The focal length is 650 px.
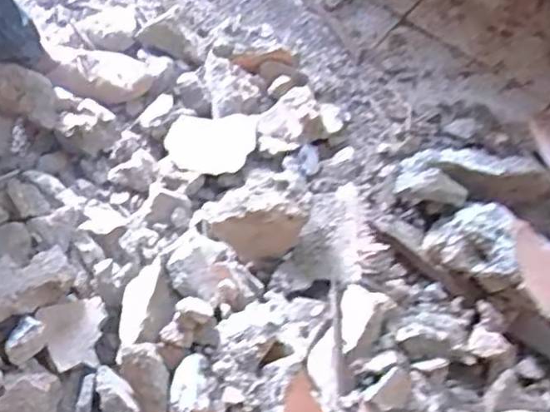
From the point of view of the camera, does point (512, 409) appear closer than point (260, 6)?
Yes

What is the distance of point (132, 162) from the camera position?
3.529ft

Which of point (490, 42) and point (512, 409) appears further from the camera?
point (490, 42)

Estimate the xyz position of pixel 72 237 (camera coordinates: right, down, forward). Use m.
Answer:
(-0.266, 0.042, 0.830)

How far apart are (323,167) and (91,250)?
43.1 centimetres

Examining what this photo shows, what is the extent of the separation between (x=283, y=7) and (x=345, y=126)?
33.0cm

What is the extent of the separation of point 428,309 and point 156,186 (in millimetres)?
459

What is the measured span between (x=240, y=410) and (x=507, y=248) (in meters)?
0.463

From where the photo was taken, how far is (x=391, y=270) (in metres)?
1.063

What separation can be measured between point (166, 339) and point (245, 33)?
2.253ft

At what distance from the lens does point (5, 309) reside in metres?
0.691

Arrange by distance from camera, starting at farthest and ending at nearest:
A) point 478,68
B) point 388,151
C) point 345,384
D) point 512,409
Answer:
point 478,68 > point 388,151 > point 512,409 > point 345,384

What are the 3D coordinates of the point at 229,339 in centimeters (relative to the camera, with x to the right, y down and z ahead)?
(-5.6, 15.8, 77.4)

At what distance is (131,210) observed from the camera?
1065 millimetres

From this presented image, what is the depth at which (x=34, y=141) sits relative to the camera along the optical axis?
1.135 metres

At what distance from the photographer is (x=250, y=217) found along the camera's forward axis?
948 millimetres

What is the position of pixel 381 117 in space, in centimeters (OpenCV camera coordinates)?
(18.2, -15.7, 123.9)

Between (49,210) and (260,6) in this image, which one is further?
(260,6)

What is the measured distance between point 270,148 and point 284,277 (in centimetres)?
23.9

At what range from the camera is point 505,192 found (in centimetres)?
108.5

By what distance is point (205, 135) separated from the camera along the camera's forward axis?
112.6 cm

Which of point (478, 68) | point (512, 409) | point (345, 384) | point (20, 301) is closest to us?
point (20, 301)

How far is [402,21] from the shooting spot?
139.1cm
